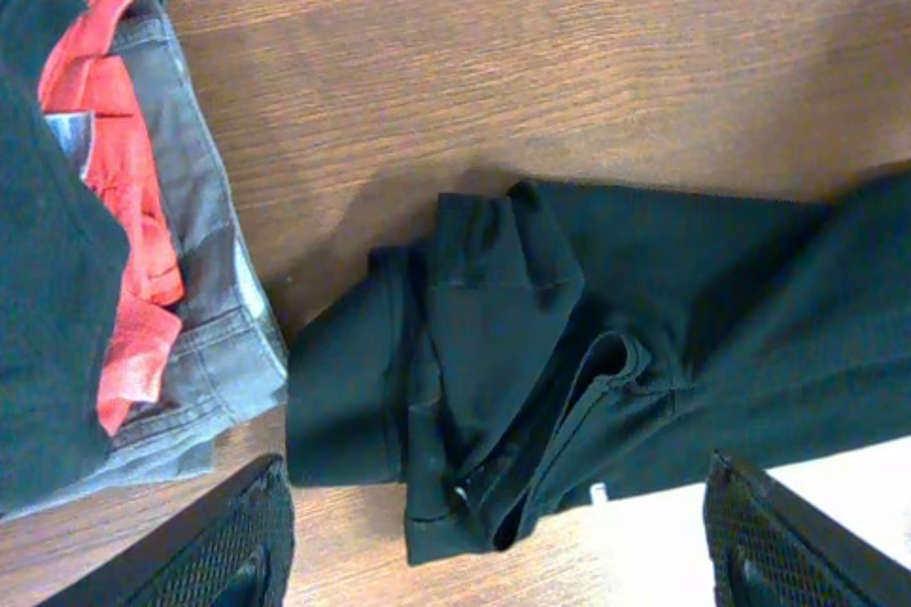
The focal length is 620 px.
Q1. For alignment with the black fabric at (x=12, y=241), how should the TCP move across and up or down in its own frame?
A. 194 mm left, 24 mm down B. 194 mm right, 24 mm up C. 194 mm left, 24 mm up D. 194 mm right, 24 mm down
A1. A

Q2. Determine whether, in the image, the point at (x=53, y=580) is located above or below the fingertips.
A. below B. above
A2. A

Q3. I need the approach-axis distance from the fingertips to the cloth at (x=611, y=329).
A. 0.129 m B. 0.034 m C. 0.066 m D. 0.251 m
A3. D

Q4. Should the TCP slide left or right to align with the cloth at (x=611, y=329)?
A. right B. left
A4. A

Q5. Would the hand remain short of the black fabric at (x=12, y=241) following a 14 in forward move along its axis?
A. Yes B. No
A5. B

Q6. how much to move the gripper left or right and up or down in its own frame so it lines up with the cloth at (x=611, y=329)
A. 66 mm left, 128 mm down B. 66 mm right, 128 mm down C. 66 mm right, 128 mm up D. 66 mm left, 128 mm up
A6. B

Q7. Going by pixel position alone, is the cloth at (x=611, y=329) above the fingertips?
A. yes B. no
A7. A

